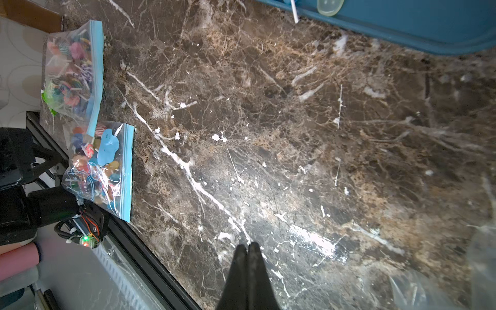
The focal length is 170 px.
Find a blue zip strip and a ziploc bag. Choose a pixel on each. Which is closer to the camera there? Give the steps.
Blue zip strip: at (95, 24), depth ≈ 25.1 cm
Ziploc bag: at (97, 178), depth ≈ 29.8 cm
Depths: 25.1 < 29.8
Answer: blue zip strip
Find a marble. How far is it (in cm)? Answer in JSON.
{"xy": [314, 137], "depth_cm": 16.1}
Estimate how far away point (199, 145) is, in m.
0.22
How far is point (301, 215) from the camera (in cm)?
17.3
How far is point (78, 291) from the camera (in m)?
0.42
